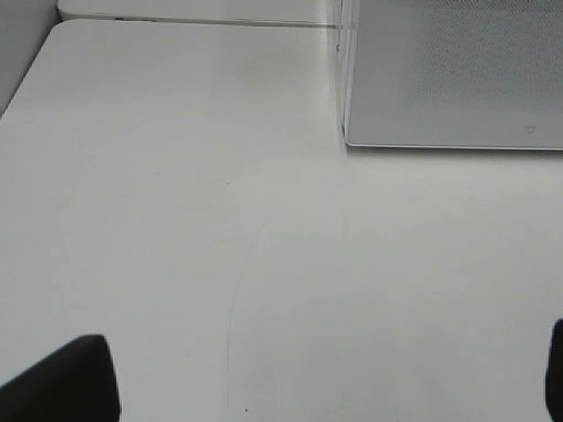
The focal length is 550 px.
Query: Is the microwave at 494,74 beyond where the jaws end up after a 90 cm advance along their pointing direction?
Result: Nope.
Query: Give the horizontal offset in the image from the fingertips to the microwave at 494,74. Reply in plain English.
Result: 14.8 cm to the right, roughly.
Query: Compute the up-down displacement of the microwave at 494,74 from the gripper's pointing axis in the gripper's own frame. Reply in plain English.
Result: Should be 3.8 cm up.
